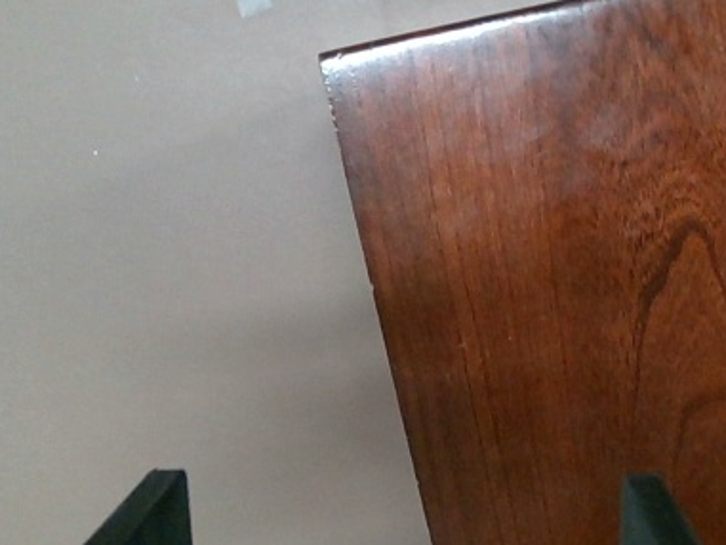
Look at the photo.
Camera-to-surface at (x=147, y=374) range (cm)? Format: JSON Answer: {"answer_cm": 60.0}
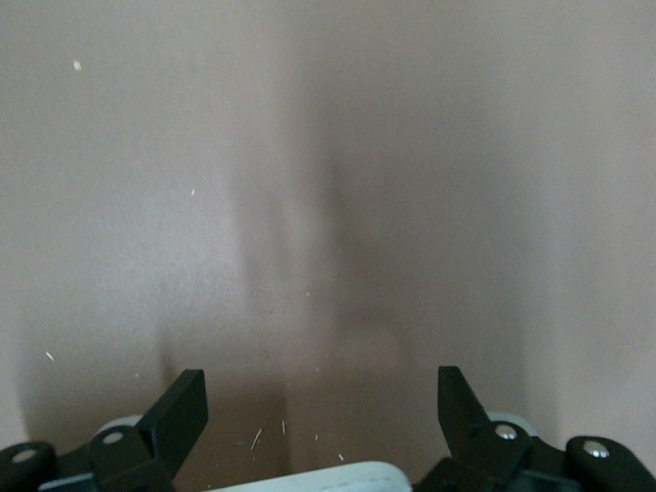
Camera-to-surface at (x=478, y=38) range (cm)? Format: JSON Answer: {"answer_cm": 27.8}
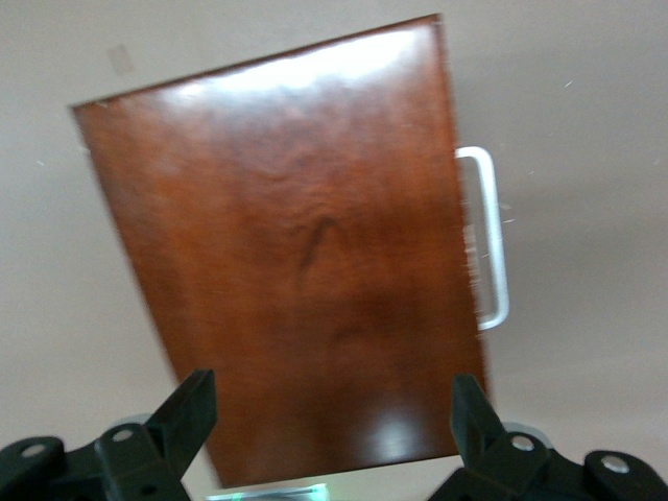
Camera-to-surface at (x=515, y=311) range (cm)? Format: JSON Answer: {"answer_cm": 53.0}
